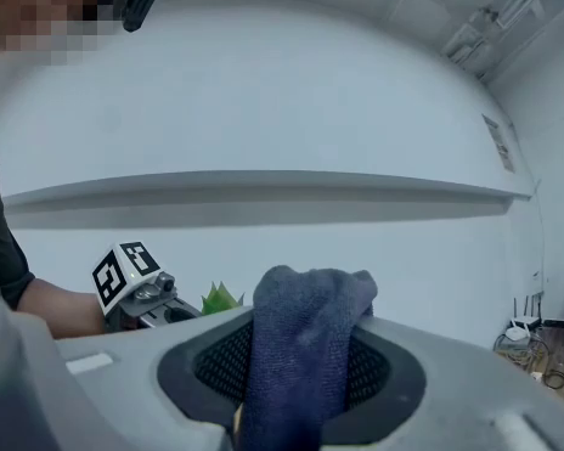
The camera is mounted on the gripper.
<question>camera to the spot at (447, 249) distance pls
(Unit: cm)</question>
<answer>78.5</answer>
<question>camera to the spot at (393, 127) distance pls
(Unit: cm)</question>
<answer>68.4</answer>
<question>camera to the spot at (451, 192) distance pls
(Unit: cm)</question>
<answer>84.1</answer>
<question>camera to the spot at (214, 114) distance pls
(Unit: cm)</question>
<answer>59.0</answer>
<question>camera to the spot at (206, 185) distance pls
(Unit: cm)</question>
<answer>67.4</answer>
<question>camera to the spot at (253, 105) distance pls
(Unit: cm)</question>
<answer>61.4</answer>
